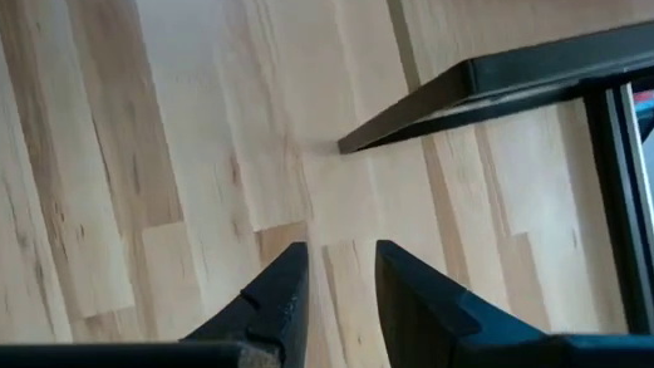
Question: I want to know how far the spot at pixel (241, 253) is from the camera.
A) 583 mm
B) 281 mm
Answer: B

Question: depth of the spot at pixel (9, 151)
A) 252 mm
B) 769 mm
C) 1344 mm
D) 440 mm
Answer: A

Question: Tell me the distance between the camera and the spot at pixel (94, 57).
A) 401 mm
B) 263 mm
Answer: B

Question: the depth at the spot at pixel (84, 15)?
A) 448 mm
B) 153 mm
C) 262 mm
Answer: C

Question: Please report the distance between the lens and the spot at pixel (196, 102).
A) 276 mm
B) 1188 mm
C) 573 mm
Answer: A

